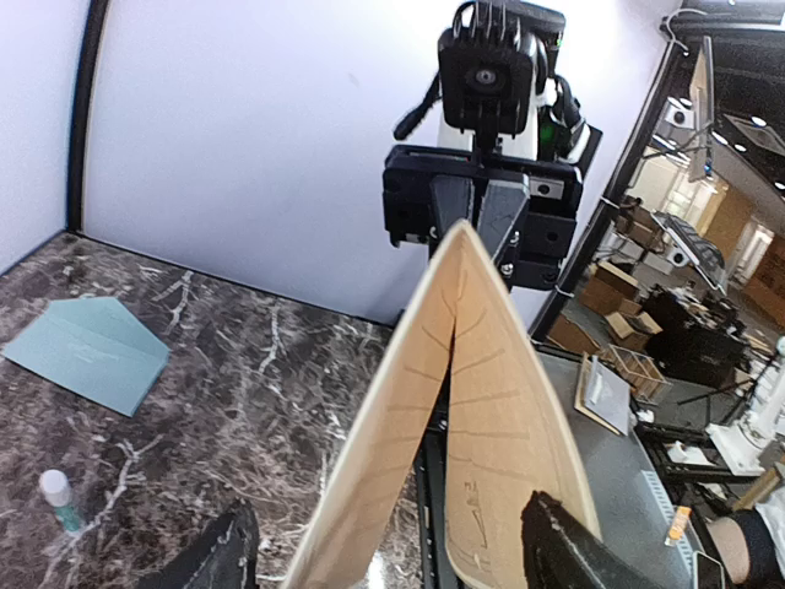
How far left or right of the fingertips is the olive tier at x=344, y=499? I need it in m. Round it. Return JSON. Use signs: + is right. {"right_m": null}
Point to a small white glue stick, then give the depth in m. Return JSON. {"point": [54, 491], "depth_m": 0.24}
